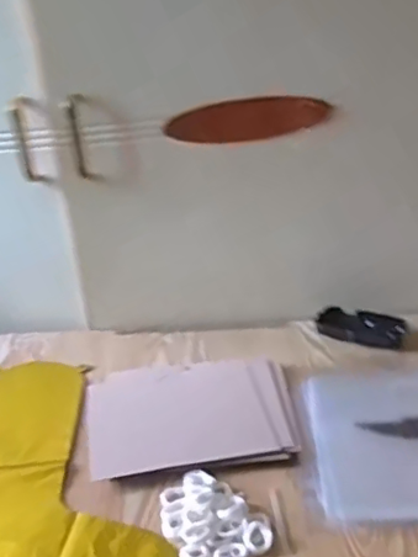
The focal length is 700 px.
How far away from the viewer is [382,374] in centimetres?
82.7

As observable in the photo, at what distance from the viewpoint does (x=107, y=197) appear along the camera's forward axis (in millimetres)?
870

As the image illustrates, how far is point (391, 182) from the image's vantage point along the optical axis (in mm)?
870

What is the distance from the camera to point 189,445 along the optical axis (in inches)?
28.54

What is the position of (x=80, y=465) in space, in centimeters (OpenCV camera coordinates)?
(-13.5, 19.6, 71.4)

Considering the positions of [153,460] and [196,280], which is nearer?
[153,460]

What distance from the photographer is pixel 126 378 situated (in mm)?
854

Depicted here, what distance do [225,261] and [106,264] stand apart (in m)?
0.16

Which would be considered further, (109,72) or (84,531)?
(109,72)

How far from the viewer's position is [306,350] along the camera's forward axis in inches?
34.69

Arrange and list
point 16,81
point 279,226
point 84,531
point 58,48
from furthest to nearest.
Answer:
point 16,81 → point 279,226 → point 58,48 → point 84,531

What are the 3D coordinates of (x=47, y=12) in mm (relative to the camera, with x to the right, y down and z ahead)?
(-185, -302, 806)

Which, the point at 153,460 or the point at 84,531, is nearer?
the point at 84,531

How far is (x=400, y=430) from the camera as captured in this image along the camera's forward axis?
0.73 metres

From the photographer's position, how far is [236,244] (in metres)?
0.91

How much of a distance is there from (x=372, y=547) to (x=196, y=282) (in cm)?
42.8

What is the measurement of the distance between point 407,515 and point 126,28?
0.61m

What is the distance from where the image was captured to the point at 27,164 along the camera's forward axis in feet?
2.83

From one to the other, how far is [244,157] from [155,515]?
43.8 centimetres

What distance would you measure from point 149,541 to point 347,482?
20.1 cm

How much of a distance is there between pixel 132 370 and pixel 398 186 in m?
0.40

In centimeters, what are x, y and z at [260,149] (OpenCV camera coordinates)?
(6.2, -15.5, 86.0)

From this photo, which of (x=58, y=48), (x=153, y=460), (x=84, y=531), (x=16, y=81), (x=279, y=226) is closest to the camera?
(x=84, y=531)
